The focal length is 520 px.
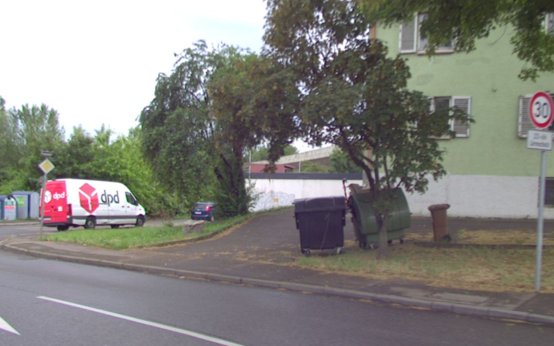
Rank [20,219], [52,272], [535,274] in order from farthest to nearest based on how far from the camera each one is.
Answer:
1. [20,219]
2. [52,272]
3. [535,274]

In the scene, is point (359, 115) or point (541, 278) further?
point (359, 115)

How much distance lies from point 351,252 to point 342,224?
95 cm

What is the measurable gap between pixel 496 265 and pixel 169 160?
12212 millimetres

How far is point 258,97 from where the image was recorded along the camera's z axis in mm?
9897

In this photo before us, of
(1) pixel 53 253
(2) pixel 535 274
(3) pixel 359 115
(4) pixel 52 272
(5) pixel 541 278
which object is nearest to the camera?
(5) pixel 541 278

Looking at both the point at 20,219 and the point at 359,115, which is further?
the point at 20,219

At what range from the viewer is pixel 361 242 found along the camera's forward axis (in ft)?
42.9

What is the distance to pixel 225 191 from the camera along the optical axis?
21402 millimetres

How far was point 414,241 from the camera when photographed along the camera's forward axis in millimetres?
13617

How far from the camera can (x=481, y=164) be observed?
1738 centimetres

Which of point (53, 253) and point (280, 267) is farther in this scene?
point (53, 253)

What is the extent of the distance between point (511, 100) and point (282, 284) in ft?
37.8

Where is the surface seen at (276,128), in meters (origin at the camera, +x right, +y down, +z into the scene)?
(-0.03, -0.98, 11.75)

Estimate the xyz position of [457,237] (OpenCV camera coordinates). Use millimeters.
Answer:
(4728, 1658, 13651)

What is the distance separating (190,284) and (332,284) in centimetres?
297

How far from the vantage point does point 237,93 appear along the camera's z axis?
10.6 m

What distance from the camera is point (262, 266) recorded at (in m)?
11.8

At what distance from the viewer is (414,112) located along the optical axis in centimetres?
1073

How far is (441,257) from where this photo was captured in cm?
1159

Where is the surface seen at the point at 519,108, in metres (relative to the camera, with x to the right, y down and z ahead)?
(7.81, -2.01, 17.06)

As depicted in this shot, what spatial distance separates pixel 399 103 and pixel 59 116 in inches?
1620

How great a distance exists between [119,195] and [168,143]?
9.77m
